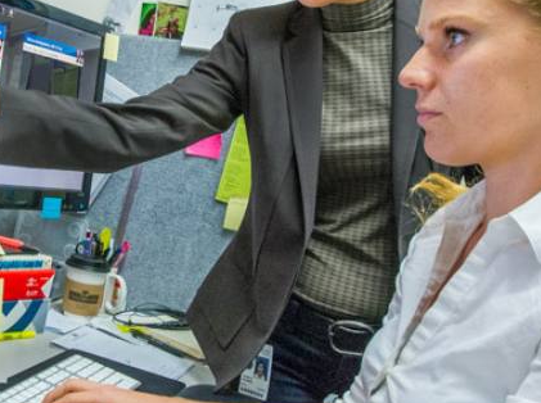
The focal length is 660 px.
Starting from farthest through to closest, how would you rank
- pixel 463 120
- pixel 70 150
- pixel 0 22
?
pixel 0 22 > pixel 70 150 > pixel 463 120

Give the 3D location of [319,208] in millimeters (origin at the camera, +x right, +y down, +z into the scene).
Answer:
(72, 9, 1067)

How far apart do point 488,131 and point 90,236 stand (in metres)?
0.78

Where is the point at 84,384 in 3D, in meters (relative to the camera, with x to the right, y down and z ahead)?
(-0.20, 0.19, 0.70)

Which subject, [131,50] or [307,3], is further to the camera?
[131,50]

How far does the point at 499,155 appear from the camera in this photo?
66cm

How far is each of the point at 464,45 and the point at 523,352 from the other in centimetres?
27

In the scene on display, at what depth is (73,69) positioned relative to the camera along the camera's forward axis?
1.21 m

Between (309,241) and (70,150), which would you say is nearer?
(70,150)

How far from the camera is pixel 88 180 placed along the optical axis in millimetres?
1269

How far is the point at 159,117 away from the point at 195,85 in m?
0.10

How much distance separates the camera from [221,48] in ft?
3.52

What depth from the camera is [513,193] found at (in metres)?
0.69

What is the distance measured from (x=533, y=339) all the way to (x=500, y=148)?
0.58 ft

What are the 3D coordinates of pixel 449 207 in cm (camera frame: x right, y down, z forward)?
(20, 0, 81)

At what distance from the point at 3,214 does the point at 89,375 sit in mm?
629

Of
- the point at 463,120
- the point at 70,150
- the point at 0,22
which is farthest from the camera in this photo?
the point at 0,22

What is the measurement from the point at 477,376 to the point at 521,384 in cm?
5

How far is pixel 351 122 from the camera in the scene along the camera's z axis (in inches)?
41.3

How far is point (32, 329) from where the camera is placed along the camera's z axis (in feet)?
3.26

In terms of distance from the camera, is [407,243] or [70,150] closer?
[70,150]

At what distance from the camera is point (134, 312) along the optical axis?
1.25 metres

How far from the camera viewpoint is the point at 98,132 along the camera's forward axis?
846 mm
